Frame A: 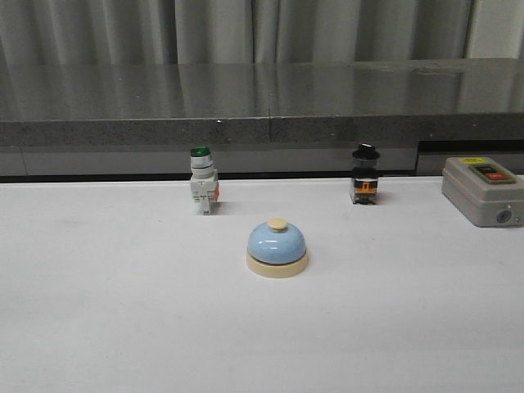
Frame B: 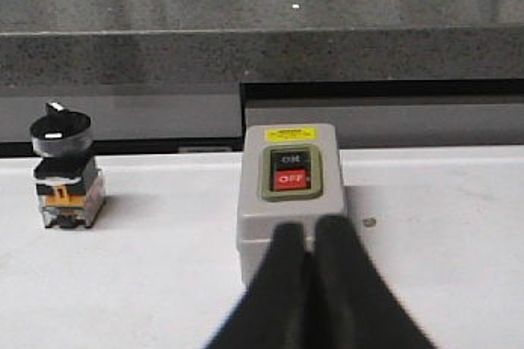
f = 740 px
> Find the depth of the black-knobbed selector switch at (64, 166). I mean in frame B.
approx. 437 millimeters
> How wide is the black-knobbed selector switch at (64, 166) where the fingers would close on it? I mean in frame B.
approx. 35 millimeters
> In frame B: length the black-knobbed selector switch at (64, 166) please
approx. 77 millimeters
